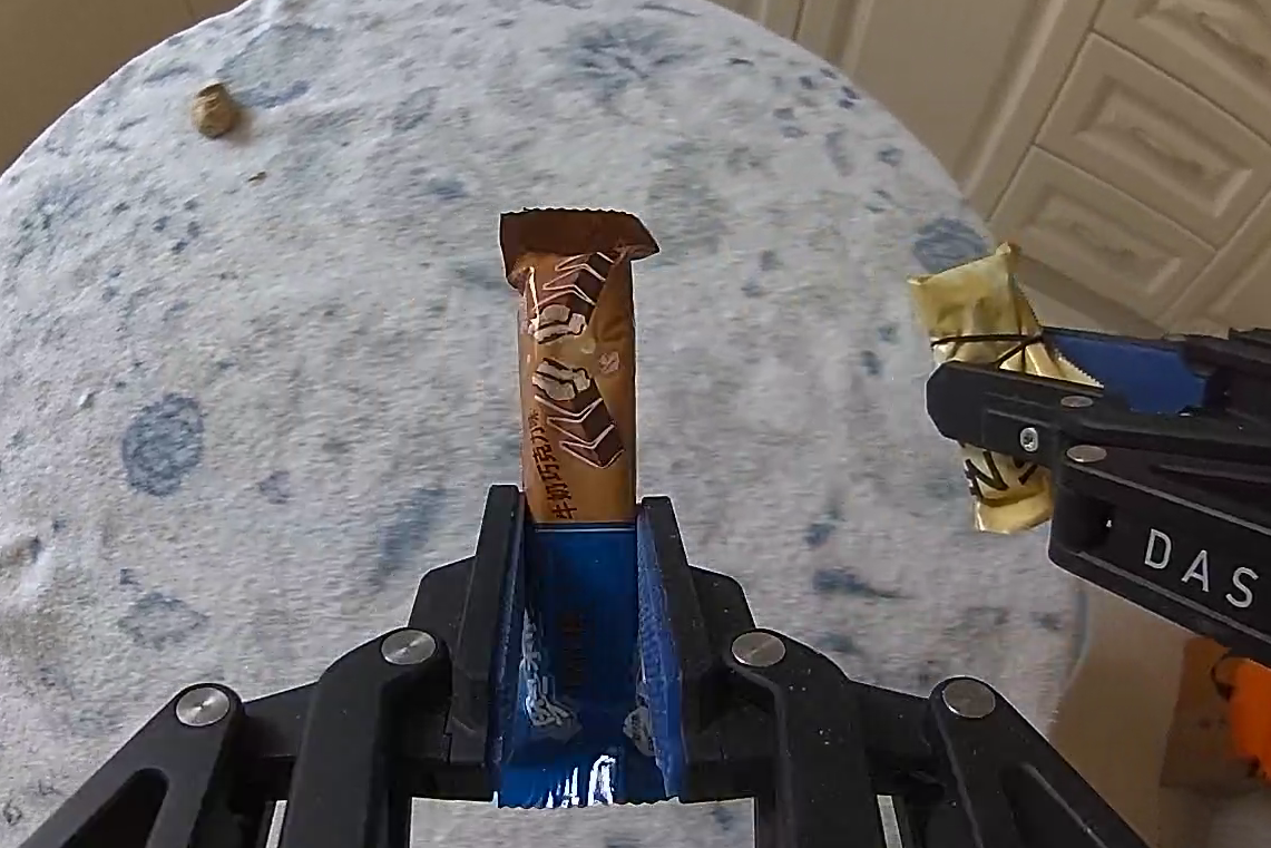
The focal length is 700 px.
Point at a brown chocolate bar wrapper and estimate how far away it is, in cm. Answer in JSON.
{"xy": [563, 256], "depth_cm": 12.9}
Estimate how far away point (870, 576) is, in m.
0.201
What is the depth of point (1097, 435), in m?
0.094
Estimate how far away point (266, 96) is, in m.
0.327
